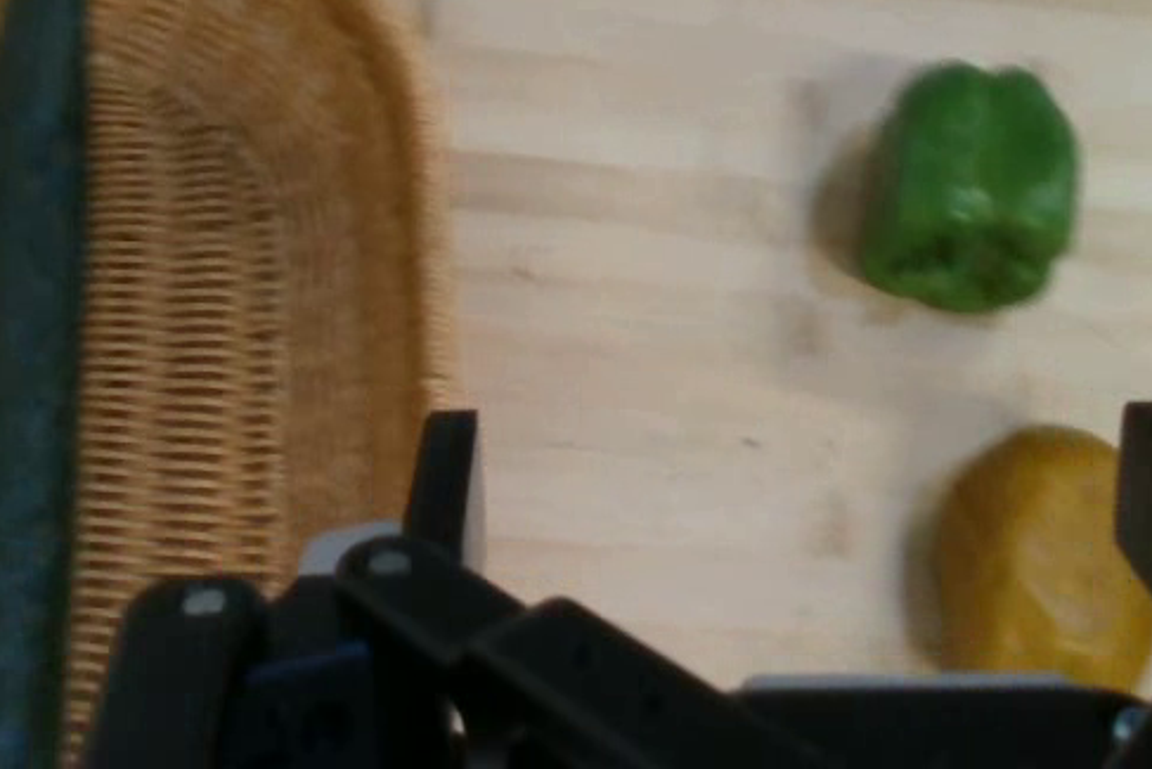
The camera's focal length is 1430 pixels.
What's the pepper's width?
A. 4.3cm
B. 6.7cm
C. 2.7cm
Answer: B.
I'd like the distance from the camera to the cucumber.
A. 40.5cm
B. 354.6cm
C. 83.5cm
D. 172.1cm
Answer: A.
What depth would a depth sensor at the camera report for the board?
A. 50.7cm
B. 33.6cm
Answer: A.
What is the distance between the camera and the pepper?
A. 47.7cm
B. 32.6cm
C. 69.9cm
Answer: A.
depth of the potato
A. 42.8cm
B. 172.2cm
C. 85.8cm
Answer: A.
